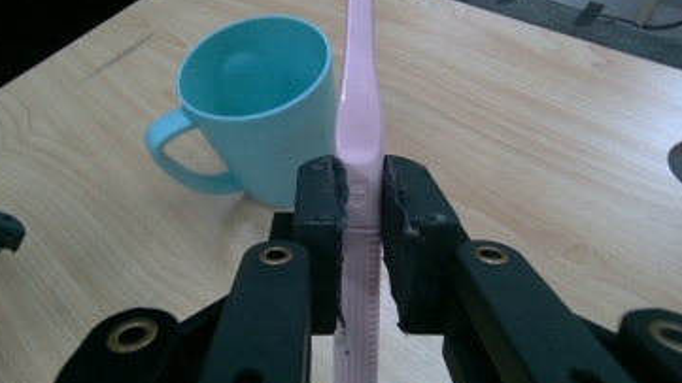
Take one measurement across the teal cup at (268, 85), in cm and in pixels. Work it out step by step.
Physical size ≈ 12.1 cm
Endpoints: (214, 192), (302, 21)
Size in the image = √((302 - 214)² + (192 - 21)²) = 192 px
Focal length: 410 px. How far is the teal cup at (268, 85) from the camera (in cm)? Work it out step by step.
Distance = focal length × physical size / size in the image = 410 × 12.1 / 192 = 25.8 cm
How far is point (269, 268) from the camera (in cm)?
6.7
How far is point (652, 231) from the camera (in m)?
0.243
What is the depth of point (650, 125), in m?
0.287
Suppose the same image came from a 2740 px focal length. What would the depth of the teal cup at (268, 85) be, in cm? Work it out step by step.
Distance = focal length × physical size / size in the image = 2740 × 12.1 / 192 = 172.7 cm
